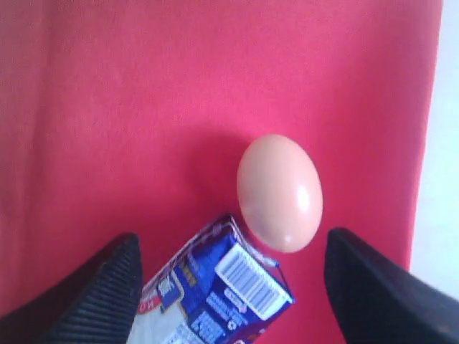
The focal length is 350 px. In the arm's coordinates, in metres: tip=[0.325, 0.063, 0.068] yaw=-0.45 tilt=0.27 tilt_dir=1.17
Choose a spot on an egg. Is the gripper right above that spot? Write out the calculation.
Egg: pixel (280, 192)
Spot straight below the gripper: (230, 212)
Offset right in the image ≈ 0.021 m
Offset up in the image ≈ 0.016 m
Image right, in the arm's axes = (cos(yaw), sin(yaw)) = (cos(-0.45), sin(-0.45)) = (0.900, -0.435)
Image up, in the arm's axes = (-sin(yaw), cos(yaw)) = (0.435, 0.900)
Move = offset right × image right + offset up × image up = 0.021 × (0.900, -0.435) + 0.016 × (0.435, 0.900) = (0.026, 0.005) m
Target = tip + move = (0.325, 0.063) + (0.026, 0.005) = (0.351, 0.068) m
Distance to move = √(0.026² + 0.005²) = 0.026 m
Lined up (within 0.02 m)? 0.026 ≥ 0.02, so no
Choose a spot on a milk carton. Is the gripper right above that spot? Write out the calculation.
Milk carton: pixel (216, 294)
Spot straight below the gripper: (230, 212)
Offset right in the image ≈ -0.006 m
Offset up in the image ≈ -0.027 m
Image right, in the arm's axes = (cos(yaw), sin(yaw)) = (cos(-0.45), sin(-0.45)) = (0.900, -0.435)
Image up, in the arm's axes = (-sin(yaw), cos(yaw)) = (0.435, 0.900)
Move = offset right × image right + offset up × image up = -0.006 × (0.900, -0.435) + (-0.027) × (0.435, 0.900) = (-0.017, -0.022) m
Target = tip + move = (0.325, 0.063) + (-0.017, -0.022) = (0.308, 0.041) m
Distance to move = √((-0.017)² + (-0.022)²) = 0.028 m
Lined up (within 0.02 m)? 0.028 ≥ 0.02, so no
